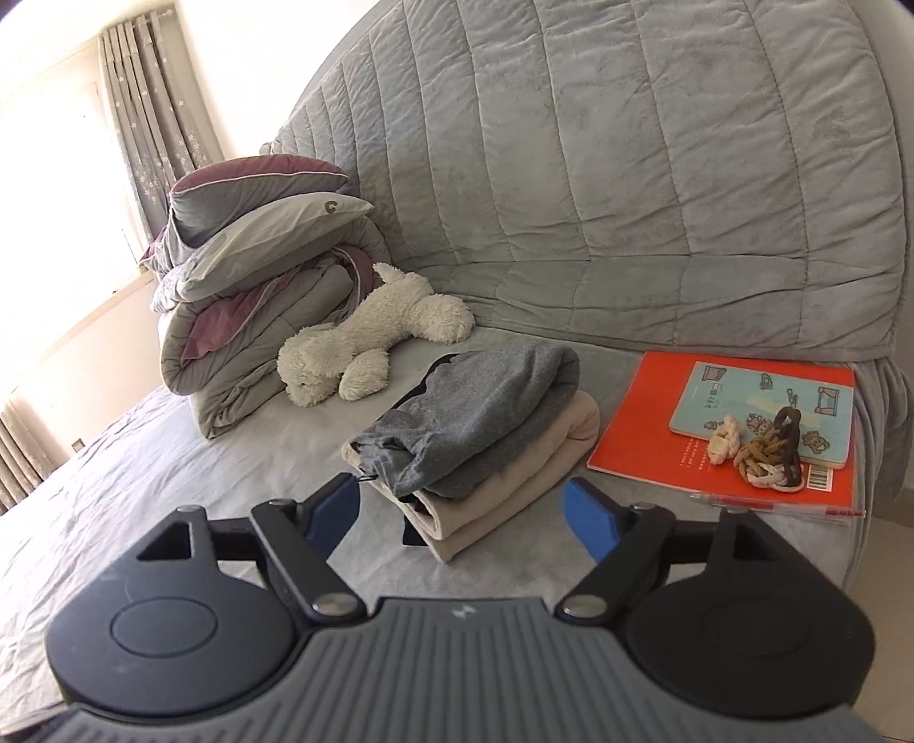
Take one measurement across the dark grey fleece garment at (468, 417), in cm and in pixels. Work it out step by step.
True size ≈ 17.3 cm
Edge pixels: (388, 487), (552, 345)
Apparent size = √((552 - 388)² + (487 - 345)²) = 217 px
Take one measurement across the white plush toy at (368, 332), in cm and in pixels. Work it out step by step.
True size ≈ 27.5 cm
Edge pixels: (285, 382), (434, 293)
Apparent size = √((434 - 285)² + (382 - 293)²) = 174 px
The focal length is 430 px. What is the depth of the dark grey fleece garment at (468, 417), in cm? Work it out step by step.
Distance from the camera = focal length × true size / apparent size = 430 × 17.3 / 217 = 34.3 cm
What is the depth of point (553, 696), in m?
0.039
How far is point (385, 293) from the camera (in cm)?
65.8
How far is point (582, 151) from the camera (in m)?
0.443
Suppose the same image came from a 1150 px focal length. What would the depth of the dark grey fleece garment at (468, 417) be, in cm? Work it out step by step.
Distance from the camera = focal length × true size / apparent size = 1150 × 17.3 / 217 = 91.7 cm
